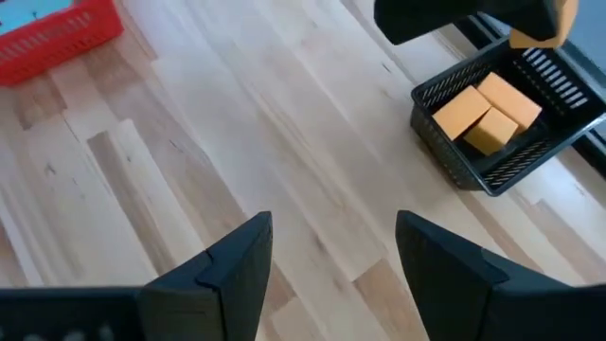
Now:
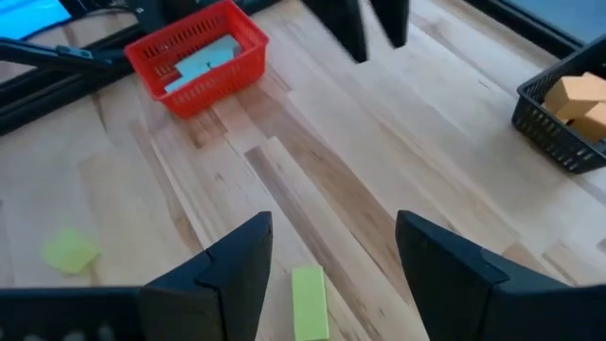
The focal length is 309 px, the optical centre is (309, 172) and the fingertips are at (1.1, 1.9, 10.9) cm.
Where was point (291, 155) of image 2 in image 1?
[145, 145]
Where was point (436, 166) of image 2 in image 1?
[314, 166]
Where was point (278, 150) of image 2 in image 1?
[131, 137]
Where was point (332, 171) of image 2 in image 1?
[192, 168]
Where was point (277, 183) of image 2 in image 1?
[124, 180]
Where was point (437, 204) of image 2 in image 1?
[306, 211]
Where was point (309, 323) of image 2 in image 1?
out of view
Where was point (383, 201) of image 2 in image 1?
[245, 207]
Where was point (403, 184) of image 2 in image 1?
[273, 186]
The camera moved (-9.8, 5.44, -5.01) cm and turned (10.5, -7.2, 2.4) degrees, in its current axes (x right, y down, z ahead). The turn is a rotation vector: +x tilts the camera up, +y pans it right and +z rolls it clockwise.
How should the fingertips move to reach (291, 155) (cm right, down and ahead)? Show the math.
Match in image 1: (145, 145)
Lens distortion: small
Without the rotation = (145, 145) rotated by (-10.5, 7.2, -2.4) degrees = (192, 208)
Shift in x = 192 − 291 = -99 px
Pixels from centre = 192 − 309 = -117 px
Depth = (focal length × move right − pixels from centre × move ahead) / shift = (309 × (-9.8) − (-117) × (-5.01)) / (-99) = (-3028.2 − 586.17) / (-99) = -3614.37 / (-99) = 36.5 cm
Right of the camera = (x − centre x) × depth / focal length = (291 − 309) × 36.5 / 309 = -2.1 cm
Down from the camera = (y − centre y) × depth / focal length = (155 − 172) × 36.5 / 309 = -2.0 cm
From the fingertips = (right, down, depth) − fingertips = (-2.1, -2.0, 36.5) − (1.1, 1.9, 10.9) = (-3.2, -3.9, 25.6) cm
If I closed now, would that point be between the fingertips? no
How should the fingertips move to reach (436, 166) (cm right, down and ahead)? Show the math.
Match in image 1: (314, 166)
Lens distortion: small
Without the rotation = (314, 166) rotated by (-10.5, 7.2, -2.4) degrees = (355, 222)
Shift in x = 355 − 436 = -81 px
Pixels from centre = 355 − 309 = 46 px
Depth = (focal length × move right − pixels from centre × move ahead) / shift = (309 × (-9.8) − 46 × (-5.01)) / (-81) = (-3028.2 − (-230.46)) / (-81) = -2797.74 / (-81) = 34.5 cm
Right of the camera = (x − centre x) × depth / focal length = (436 − 309) × 34.5 / 309 = 14.2 cm
Down from the camera = (y − centre y) × depth / focal length = (166 − 172) × 34.5 / 309 = -0.7 cm
From the fingertips = (right, down, depth) − fingertips = (14.2, -0.7, 34.5) − (1.1, 1.9, 10.9) = (13.1, -2.6, 23.6) cm
If I closed now, would that point be between the fingertips? no
